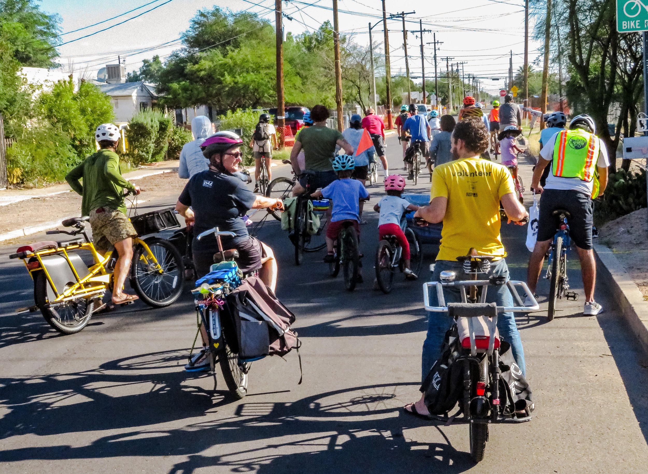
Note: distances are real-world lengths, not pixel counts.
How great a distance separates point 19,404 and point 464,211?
3.42 m

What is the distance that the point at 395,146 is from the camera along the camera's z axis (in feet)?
121

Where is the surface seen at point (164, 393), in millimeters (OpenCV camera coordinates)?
(-1164, 1142, 5316)

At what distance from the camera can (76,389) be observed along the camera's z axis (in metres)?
5.46

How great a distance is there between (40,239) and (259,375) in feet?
28.6

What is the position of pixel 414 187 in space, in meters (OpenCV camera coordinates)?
(2.15, -1.18, 17.31)

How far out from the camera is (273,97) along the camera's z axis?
5722cm

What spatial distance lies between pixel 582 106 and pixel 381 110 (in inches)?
2486

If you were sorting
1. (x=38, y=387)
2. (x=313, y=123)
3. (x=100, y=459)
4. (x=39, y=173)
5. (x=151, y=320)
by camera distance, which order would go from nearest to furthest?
1. (x=100, y=459)
2. (x=38, y=387)
3. (x=151, y=320)
4. (x=313, y=123)
5. (x=39, y=173)

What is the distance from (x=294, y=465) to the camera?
13.4ft

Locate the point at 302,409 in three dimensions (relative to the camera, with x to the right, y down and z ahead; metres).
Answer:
(-0.14, 1.16, 4.87)

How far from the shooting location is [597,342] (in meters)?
6.06

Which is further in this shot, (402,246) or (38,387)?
(402,246)

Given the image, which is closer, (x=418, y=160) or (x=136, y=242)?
(x=136, y=242)

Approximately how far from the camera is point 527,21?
38.0 metres

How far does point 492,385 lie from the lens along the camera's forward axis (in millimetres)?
3807

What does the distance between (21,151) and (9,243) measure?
9444 mm

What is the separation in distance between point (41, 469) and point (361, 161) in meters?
9.31

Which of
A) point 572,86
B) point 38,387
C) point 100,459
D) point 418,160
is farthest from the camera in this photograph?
point 418,160

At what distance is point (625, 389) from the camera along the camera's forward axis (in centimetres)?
502

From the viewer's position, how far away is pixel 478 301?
4.30 meters

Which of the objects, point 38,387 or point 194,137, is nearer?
point 38,387

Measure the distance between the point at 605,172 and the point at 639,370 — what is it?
6.68 ft
